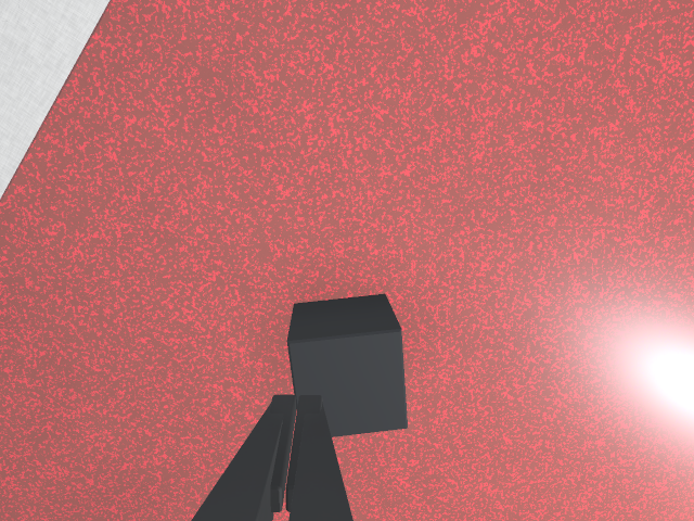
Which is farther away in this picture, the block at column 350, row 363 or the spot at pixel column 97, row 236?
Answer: spot at pixel column 97, row 236
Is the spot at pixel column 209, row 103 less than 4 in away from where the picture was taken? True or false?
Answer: False.
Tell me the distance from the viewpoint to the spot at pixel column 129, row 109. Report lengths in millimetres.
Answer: 222
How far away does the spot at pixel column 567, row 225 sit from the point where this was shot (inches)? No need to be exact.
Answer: 10
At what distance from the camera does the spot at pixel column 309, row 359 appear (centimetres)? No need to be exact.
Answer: 20
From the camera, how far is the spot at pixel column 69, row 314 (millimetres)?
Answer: 247
